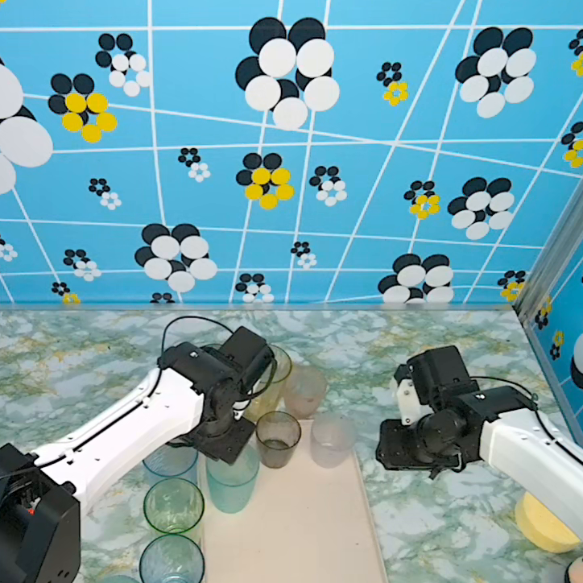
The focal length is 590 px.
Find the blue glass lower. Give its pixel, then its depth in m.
(171, 572), 0.860 m
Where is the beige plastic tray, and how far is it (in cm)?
(287, 574), 87.7 cm
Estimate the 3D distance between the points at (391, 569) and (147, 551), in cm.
37.9
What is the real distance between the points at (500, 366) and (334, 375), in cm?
31.9
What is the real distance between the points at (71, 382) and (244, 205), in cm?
46.1
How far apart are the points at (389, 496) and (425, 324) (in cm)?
40.3
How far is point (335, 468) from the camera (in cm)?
99.3
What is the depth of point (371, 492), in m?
0.968
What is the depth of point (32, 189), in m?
1.065
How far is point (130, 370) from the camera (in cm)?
112.9
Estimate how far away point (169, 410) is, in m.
0.579
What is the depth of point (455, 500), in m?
0.954
